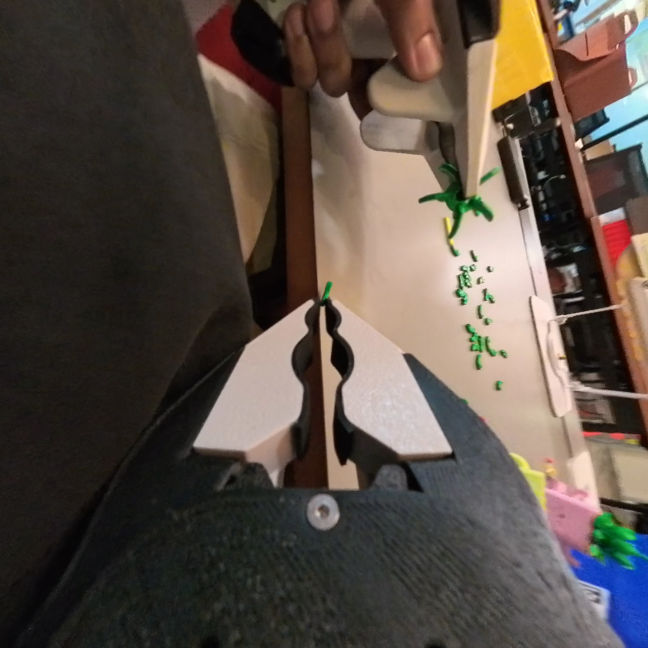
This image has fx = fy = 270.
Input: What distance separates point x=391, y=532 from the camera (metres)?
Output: roughly 0.047 metres
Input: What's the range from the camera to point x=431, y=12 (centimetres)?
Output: roughly 12.2 centimetres
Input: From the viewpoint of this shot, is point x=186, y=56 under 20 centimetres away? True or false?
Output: true
